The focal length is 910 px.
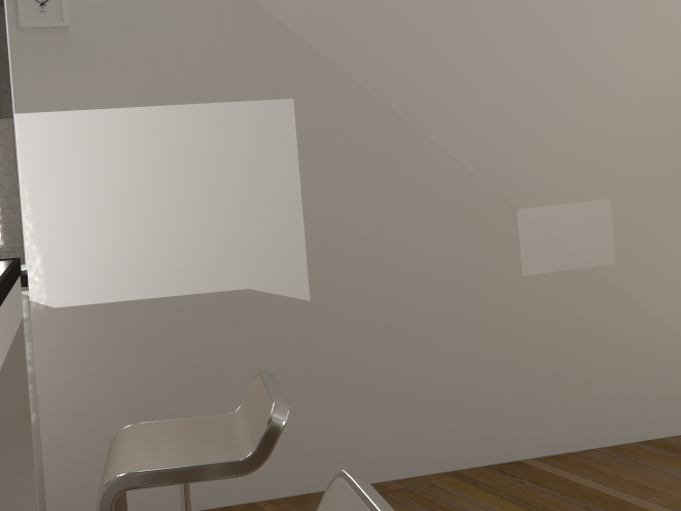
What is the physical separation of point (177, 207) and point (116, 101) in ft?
1.57

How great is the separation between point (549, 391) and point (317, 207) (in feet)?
4.47

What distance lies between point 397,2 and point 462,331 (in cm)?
144

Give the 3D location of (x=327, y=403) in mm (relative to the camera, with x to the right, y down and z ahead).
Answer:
(-55, 620, 3872)

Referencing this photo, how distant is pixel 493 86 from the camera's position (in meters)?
3.96

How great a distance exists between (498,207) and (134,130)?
5.24 ft

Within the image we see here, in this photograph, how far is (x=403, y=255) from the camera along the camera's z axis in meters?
3.91

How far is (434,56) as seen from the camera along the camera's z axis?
3869 mm

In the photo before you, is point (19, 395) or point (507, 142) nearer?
point (19, 395)

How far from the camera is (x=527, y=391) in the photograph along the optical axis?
4.12 meters

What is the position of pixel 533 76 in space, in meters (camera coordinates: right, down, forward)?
(0.85, -0.79, 4.00)

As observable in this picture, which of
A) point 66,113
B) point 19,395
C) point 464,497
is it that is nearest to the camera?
point 19,395

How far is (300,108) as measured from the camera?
3730mm

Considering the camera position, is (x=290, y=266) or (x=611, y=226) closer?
(x=290, y=266)

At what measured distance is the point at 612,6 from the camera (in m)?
4.08

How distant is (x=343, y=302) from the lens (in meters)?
3.85

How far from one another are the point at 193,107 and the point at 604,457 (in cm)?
235

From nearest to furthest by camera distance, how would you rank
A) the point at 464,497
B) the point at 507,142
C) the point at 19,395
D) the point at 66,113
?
1. the point at 19,395
2. the point at 66,113
3. the point at 464,497
4. the point at 507,142

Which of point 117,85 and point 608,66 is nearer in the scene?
point 117,85

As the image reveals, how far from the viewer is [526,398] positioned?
4125mm

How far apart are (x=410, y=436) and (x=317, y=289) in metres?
0.77

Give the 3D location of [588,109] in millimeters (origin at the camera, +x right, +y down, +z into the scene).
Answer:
(1114, -656, 4090)

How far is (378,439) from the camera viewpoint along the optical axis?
395 cm
